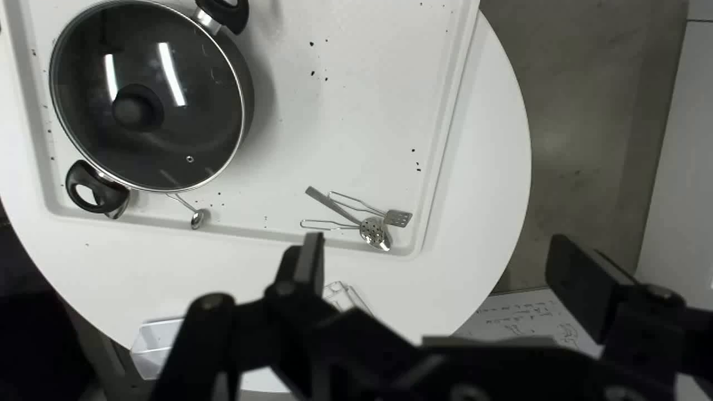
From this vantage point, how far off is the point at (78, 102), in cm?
57.6 cm, roughly.
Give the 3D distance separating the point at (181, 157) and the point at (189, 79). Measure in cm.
It comes to 12.5 cm.
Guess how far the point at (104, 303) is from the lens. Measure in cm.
That's 79.5 cm.
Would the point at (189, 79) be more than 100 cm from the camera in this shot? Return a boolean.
false
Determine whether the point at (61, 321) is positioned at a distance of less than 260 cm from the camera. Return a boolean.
true
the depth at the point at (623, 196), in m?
The point at (623, 196) sits about 1.507 m away.
